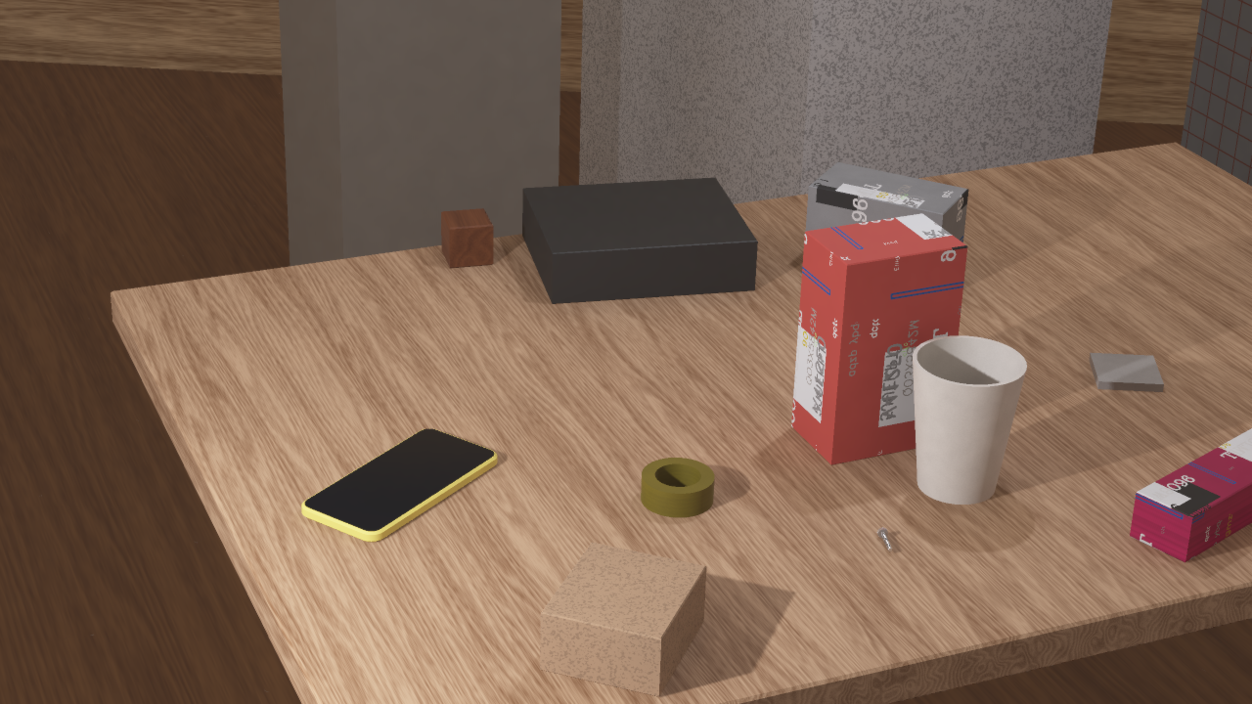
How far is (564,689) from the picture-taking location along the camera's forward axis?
134.7cm

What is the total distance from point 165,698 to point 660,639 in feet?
4.90

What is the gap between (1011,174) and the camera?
2118 mm

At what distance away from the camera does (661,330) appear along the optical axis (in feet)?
5.88

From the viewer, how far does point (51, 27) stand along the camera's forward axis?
466.0cm

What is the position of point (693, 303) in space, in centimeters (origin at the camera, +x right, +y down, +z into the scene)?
(5.6, -4.0, 184.1)

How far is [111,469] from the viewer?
317.1 cm

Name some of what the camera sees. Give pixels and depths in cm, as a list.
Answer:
- phone (399, 485): 154.4 cm

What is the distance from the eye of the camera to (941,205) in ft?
6.02

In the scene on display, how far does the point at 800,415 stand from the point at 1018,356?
17.4 cm

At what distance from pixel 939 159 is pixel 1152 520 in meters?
1.86

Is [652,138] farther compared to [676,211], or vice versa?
[652,138]

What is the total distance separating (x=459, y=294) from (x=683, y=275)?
18.5 centimetres

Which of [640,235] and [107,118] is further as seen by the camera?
[107,118]

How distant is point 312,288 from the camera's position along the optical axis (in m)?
1.85

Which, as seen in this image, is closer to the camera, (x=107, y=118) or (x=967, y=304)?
(x=967, y=304)

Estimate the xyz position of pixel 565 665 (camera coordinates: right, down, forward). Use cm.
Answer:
(-3.6, 19.0, 135.6)

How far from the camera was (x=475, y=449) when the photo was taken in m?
1.59
